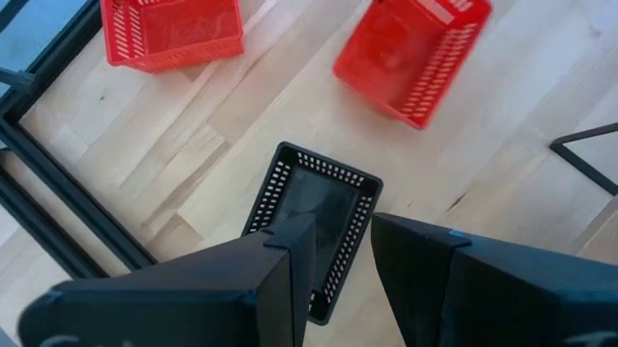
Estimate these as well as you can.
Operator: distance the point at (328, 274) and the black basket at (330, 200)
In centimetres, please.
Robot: It's about 8.1 centimetres.
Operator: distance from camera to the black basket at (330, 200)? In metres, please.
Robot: About 0.355 metres from the camera.
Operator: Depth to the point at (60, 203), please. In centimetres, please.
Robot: Around 37.5 centimetres.
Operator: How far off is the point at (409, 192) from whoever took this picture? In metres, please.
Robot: Looks like 0.353 metres.
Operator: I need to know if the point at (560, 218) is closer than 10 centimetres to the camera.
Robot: no
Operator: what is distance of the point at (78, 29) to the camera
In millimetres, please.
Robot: Depth: 382 millimetres.
